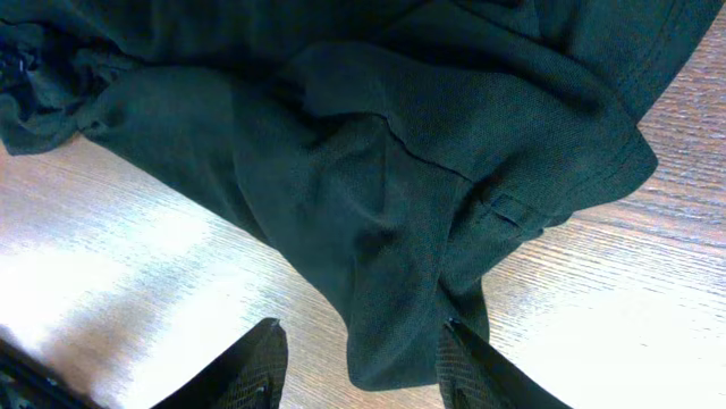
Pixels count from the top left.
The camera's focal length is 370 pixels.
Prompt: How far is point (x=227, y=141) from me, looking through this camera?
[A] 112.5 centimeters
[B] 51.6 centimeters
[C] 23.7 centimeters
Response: [C] 23.7 centimeters

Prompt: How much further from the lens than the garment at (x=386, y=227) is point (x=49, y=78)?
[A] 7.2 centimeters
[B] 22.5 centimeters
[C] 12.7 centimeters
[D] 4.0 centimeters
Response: [A] 7.2 centimeters

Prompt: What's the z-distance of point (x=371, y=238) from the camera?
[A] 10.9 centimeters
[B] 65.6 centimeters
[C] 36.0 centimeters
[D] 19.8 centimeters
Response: [D] 19.8 centimeters

